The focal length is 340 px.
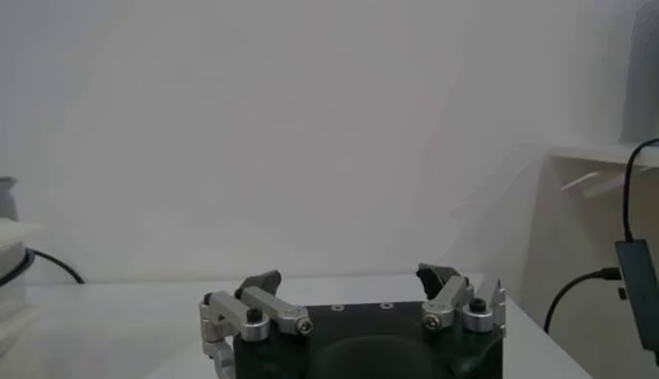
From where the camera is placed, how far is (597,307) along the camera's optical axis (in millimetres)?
585

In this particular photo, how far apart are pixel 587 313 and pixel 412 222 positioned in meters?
0.350

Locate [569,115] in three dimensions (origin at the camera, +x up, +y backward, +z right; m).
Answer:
(0.129, -0.561, 0.392)

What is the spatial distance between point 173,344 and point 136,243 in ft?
0.799

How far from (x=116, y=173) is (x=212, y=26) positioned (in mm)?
288

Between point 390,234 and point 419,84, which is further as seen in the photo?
point 390,234

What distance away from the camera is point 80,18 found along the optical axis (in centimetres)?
51.2

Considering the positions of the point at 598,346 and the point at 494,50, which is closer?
the point at 494,50

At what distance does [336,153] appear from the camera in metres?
0.569

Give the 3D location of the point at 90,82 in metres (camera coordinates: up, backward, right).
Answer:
(0.174, -0.533, -0.383)

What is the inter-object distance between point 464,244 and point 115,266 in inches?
24.53

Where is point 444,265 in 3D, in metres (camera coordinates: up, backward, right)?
(-0.130, -0.617, 0.201)

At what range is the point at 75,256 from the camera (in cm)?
59.6

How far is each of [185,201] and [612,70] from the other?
28.92 inches

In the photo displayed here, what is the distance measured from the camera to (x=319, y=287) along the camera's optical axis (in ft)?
1.873

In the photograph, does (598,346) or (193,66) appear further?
(598,346)

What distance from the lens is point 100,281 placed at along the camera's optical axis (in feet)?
1.995

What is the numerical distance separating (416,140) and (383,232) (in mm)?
167

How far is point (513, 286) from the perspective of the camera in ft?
2.065

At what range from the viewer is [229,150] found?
563mm

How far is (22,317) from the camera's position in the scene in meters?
0.243
